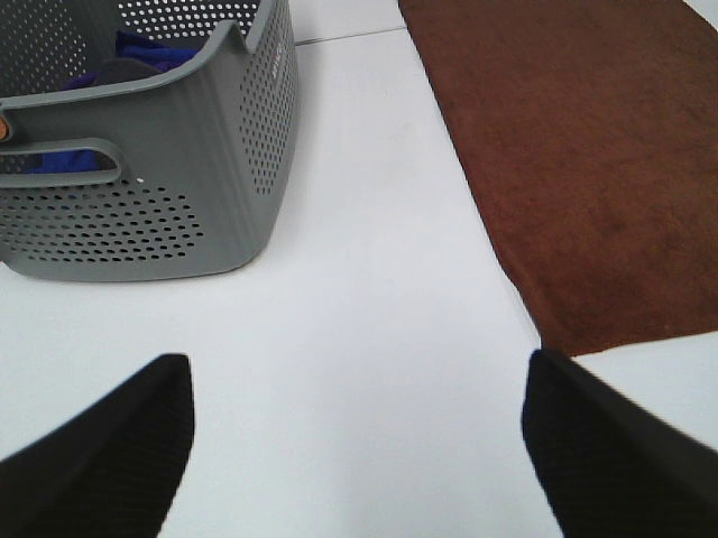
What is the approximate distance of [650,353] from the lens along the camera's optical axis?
38.6 cm

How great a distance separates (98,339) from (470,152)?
364mm

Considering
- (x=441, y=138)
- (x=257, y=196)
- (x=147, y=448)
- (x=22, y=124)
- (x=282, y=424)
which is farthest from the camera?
(x=441, y=138)

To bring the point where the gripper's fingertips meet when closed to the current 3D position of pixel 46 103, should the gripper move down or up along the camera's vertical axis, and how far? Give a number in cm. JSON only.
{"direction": "up", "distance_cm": 10.9}

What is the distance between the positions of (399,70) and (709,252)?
0.366 meters

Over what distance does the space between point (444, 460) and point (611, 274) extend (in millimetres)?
198

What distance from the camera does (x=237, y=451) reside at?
365 mm

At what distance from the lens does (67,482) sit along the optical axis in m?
0.071

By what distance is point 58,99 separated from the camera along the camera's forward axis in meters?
0.309

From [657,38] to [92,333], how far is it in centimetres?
65.5

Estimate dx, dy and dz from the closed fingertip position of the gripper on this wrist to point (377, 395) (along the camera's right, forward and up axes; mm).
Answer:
(14, 261, -72)

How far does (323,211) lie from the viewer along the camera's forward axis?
50.2cm

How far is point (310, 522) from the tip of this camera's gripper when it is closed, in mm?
253

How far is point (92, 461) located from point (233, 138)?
32.6 cm

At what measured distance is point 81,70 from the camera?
58.6cm

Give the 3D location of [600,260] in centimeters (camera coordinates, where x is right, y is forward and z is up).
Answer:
(19.2, 44.0, -1.3)

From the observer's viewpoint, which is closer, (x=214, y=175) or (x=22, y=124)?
(x=22, y=124)

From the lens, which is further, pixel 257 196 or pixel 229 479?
pixel 257 196

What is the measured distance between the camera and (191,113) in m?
0.337

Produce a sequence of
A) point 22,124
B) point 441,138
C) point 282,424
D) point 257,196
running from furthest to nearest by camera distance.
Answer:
point 441,138 → point 257,196 → point 282,424 → point 22,124

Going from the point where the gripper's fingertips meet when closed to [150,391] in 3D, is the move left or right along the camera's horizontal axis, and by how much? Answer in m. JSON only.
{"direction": "left", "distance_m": 0.036}

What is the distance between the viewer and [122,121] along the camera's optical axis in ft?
1.076

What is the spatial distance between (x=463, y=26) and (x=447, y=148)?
22.9 centimetres

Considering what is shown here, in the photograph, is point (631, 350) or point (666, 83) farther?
point (666, 83)

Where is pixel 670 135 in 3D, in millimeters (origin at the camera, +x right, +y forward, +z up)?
(296, 527, 103)

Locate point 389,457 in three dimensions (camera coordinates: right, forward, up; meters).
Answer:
(0.021, 0.354, -0.136)

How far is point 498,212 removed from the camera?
0.482 metres
